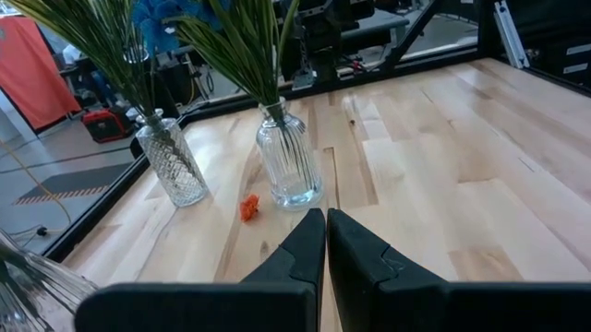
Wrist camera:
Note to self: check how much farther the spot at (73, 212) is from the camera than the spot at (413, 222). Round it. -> Around 211 cm.
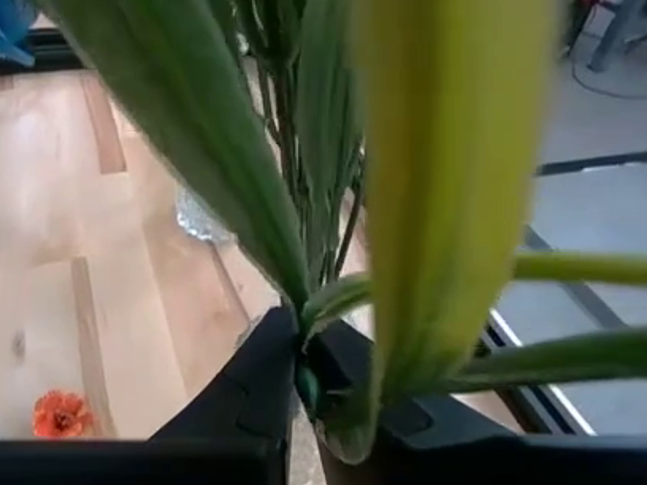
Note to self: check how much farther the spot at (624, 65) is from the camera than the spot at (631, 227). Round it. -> Around 111 cm.
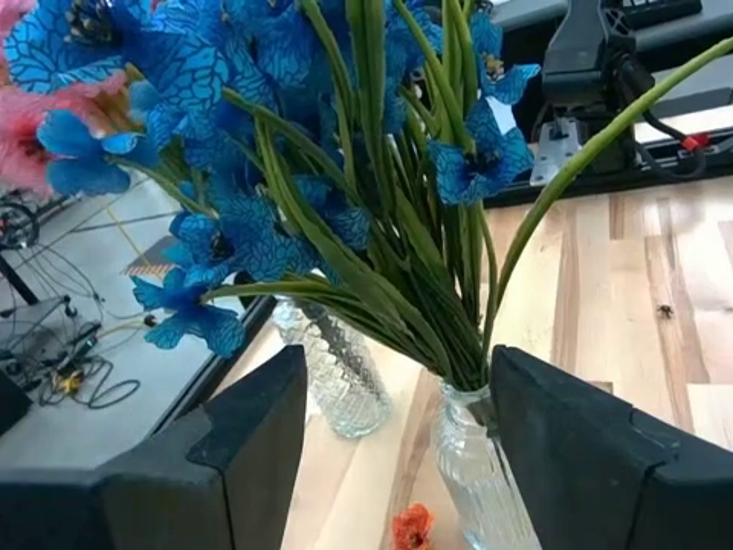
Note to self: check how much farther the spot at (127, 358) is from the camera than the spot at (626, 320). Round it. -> Around 208 cm.
